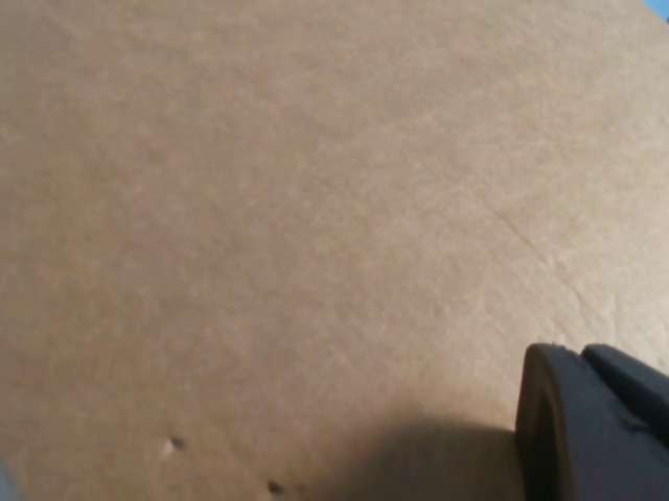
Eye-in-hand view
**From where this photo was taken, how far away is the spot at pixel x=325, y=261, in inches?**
approximately 5.1 inches

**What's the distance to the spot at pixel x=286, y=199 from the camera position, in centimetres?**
approximately 13.4 centimetres

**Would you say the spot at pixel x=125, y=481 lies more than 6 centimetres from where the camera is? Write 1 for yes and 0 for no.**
1

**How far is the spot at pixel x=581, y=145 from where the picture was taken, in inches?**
approximately 7.2 inches

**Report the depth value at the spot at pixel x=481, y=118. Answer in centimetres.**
approximately 17.4 centimetres

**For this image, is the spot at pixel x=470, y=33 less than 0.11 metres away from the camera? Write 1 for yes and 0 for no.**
0

